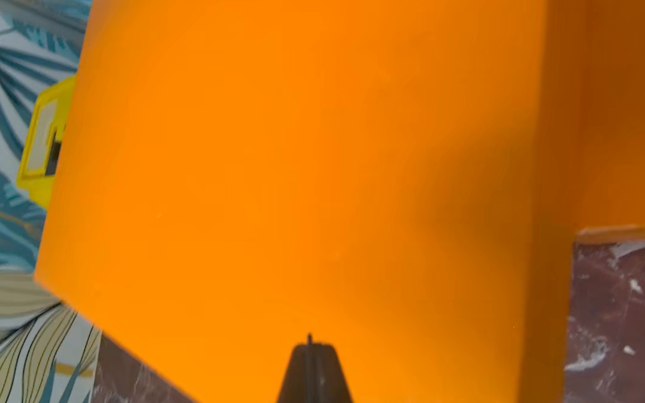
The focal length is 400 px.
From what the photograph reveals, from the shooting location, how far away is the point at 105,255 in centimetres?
26.7

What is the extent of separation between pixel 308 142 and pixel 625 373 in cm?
27.9

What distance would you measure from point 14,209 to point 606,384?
834 millimetres

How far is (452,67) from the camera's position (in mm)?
141

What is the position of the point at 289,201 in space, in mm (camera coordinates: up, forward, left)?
(1, 180, 15)

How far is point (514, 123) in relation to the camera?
12.9 centimetres

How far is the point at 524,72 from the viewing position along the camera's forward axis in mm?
128

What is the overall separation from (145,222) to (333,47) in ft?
0.503

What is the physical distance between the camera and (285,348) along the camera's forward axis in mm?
174

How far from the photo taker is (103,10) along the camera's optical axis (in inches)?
12.14

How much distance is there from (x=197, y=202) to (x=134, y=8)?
0.541 ft

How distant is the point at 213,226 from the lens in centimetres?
20.8

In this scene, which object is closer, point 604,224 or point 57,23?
point 604,224

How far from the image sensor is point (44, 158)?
0.556 metres

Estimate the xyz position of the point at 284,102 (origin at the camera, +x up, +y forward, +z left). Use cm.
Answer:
(4.4, 18.6, 1.8)

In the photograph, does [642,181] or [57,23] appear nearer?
[642,181]

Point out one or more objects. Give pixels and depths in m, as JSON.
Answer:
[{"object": "lid", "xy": [305, 94], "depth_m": 0.179}]

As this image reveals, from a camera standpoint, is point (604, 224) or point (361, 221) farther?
point (604, 224)
